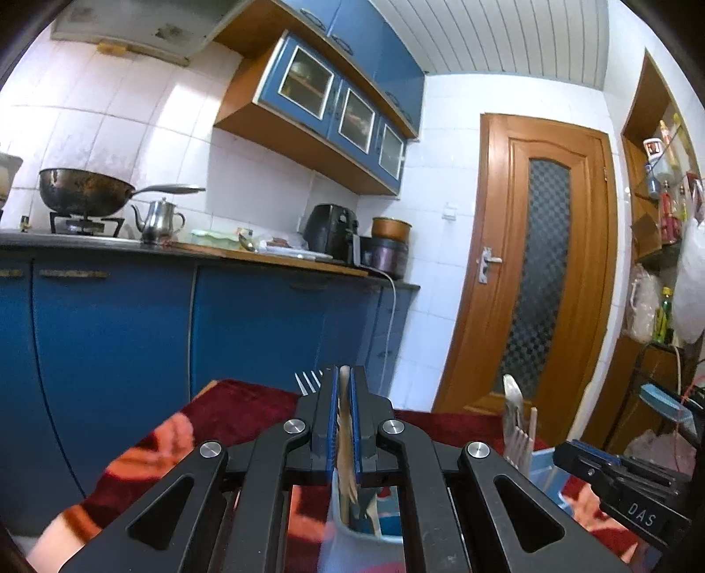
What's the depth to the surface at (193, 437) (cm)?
24.1
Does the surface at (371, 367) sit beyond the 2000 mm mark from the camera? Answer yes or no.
no
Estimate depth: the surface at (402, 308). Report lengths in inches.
57.5
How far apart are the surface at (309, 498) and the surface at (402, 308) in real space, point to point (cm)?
130.9
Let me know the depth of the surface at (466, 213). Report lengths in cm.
135.2
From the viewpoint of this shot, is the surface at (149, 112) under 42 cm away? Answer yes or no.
no
